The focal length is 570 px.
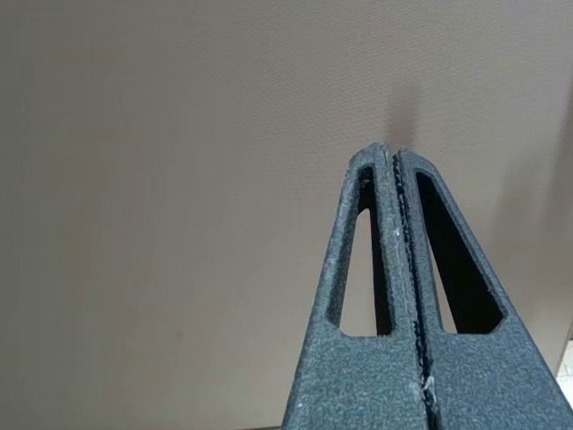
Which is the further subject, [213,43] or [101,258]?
[101,258]

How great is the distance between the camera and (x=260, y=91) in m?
0.481

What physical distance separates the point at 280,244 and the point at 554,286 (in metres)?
0.333

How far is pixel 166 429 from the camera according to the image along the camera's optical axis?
0.851 m

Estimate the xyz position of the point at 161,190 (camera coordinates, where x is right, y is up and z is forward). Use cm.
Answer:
(-11.6, 2.4, 55.1)

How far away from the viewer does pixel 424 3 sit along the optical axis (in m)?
0.427

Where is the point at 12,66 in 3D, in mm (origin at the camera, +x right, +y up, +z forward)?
(-215, 118, 467)

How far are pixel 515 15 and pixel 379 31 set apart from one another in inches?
4.31

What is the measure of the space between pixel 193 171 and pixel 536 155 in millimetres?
324

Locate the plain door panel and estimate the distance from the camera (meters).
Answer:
[173,82], 0.475 meters

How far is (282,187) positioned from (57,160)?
0.665ft

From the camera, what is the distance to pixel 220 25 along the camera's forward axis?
44.1 centimetres

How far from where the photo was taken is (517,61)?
1.509 ft

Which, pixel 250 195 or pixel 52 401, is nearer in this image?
pixel 250 195

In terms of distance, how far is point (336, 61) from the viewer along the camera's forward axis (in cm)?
46.1

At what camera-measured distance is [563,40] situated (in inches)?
17.59

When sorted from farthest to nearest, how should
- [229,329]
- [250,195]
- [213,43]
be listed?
[229,329] → [250,195] → [213,43]

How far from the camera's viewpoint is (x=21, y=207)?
56.6 cm
